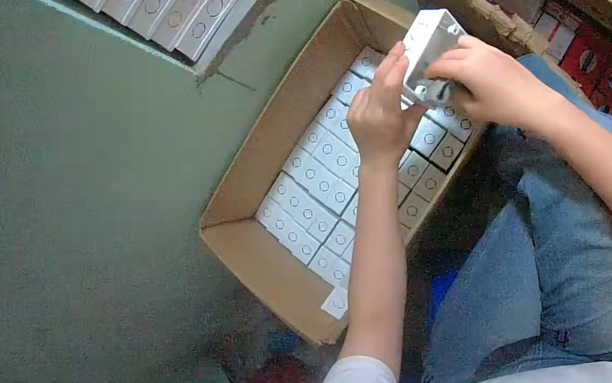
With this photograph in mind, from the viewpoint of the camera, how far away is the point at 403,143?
0.38 meters

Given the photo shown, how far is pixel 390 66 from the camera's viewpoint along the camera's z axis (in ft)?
1.06

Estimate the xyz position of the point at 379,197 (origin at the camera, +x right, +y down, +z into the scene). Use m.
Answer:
(0.091, 0.008, 0.400)

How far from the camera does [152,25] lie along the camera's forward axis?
12.11 inches

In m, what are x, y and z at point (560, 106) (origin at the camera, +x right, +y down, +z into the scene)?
(0.234, -0.075, 0.230)

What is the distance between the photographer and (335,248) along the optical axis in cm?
66.8

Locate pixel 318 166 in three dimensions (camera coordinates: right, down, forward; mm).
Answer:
(26, -51, 677)

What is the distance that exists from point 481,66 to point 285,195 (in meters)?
0.51

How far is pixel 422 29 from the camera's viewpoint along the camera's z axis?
12.46 inches

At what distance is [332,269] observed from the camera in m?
0.67

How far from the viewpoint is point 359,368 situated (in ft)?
0.98

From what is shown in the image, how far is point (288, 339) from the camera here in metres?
0.51

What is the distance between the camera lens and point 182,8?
1.063ft
